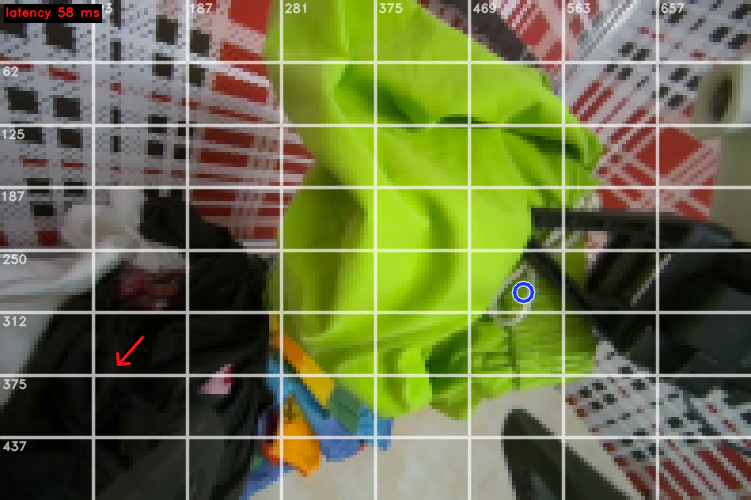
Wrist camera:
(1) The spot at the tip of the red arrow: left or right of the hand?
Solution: left
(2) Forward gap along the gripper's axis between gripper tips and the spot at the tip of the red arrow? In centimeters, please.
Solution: 8.6 centimeters
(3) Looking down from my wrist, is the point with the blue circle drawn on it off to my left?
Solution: nope
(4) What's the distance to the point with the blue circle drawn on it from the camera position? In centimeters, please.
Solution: 17.2 centimeters
